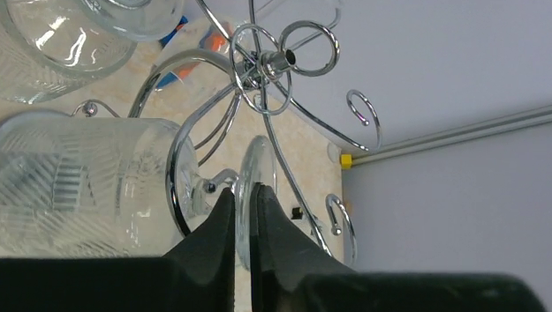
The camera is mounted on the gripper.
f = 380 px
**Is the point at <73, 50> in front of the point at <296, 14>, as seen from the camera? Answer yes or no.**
yes

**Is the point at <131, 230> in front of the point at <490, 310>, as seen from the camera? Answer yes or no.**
no

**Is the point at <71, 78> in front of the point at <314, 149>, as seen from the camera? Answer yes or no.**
yes

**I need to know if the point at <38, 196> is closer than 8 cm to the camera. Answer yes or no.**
no

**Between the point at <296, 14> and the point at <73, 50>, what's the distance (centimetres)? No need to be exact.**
~51 cm

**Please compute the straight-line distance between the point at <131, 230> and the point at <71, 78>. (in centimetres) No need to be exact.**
~8 cm

